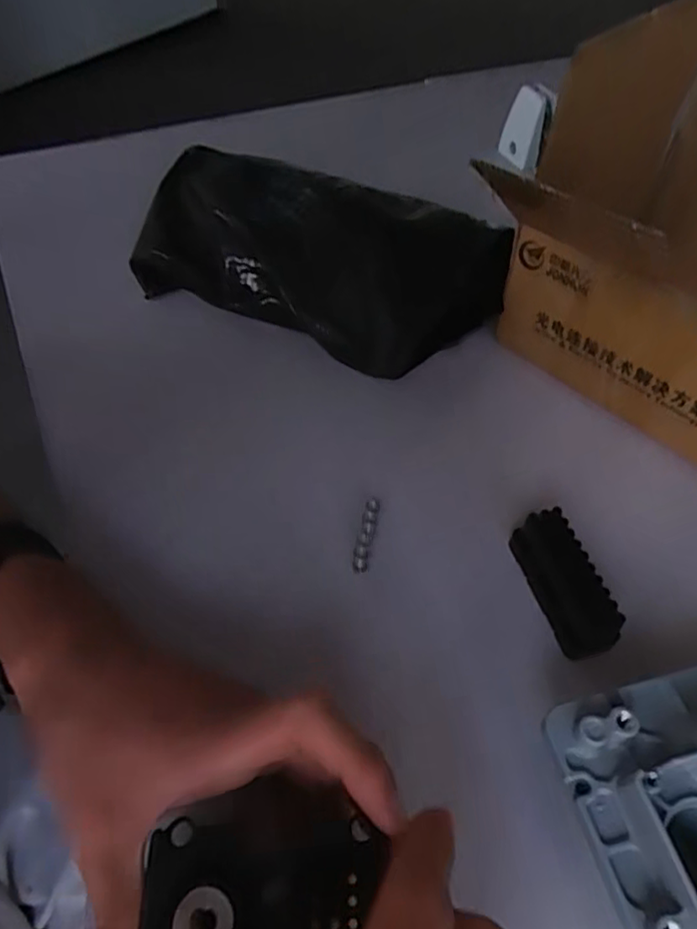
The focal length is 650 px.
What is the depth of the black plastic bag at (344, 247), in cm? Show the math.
Endpoints: (150, 203), (498, 315)
Actual size ≈ 24.6 cm
Apparent size = √((498 - 150)² + (315 - 203)²) = 366 px
Depth = focal length · actual size / apparent size = 650 · 24.6 / 366 = 43.7 cm
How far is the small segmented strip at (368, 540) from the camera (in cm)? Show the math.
Endpoints: (374, 497), (357, 573)
Actual size ≈ 4.1 cm
Apparent size = √((374 - 357)² + (573 - 497)²) = 78 px
Depth = focal length · actual size / apparent size = 650 · 4.1 / 78 = 34.2 cm
